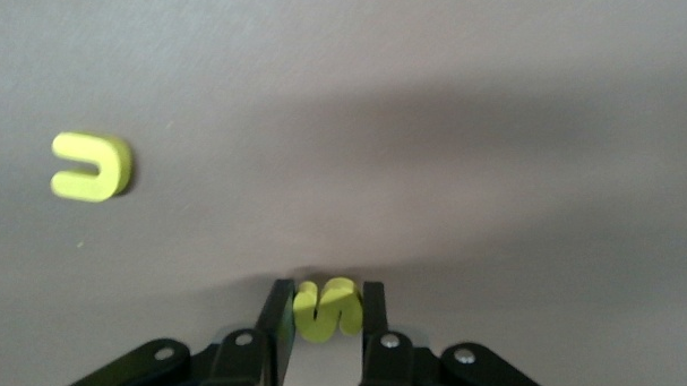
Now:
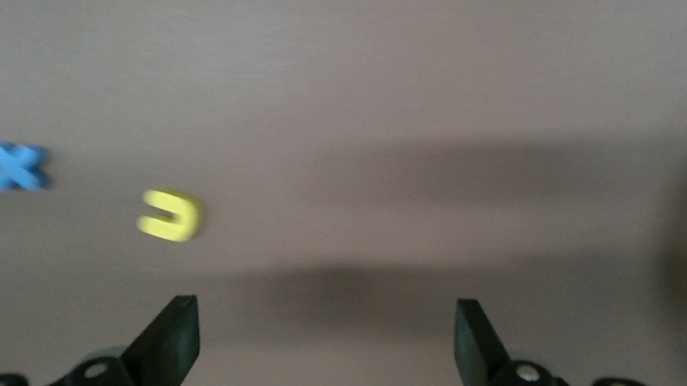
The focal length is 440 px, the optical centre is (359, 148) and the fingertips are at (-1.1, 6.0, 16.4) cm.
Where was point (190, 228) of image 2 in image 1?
[116, 181]
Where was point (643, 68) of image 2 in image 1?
out of view
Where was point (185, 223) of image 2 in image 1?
[109, 175]
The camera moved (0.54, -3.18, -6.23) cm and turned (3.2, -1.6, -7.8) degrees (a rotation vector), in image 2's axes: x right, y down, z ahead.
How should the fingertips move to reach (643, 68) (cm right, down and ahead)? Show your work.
Same point in image 1: out of view, so can't triangulate
Depth ≈ 20.2 cm
Right of the camera ≈ 13.2 cm
Down from the camera ≈ -3.7 cm
Offset = (right, down, depth) − fingertips = (13.2, -3.7, 20.2) − (-1.1, 6.0, 16.4) = (14.3, -9.7, 3.8) cm
Is that point where the fingertips would close? no
